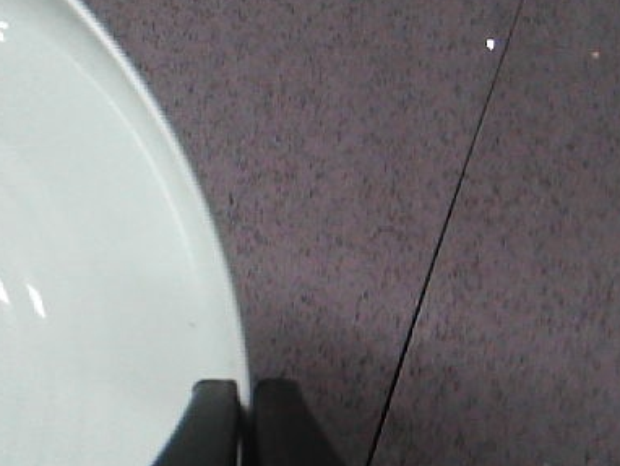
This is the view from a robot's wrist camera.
Question: distance camera the surface at column 450, row 75
Reply in plain English.
Answer: Estimated at 49.9 centimeters.

Question: how far away is the surface at column 450, row 75 from the surface at column 49, row 234
Reply in plain English.
Answer: Close to 37.1 centimeters.

Question: Is it the case that the surface at column 262, row 346 lies farther from the camera than the surface at column 49, row 234? Answer yes or no.
Answer: Yes.

Question: Can you tell how far the surface at column 4, row 276 is from the camera? Reply in plain English.
Answer: Roughly 17.0 centimeters from the viewpoint.

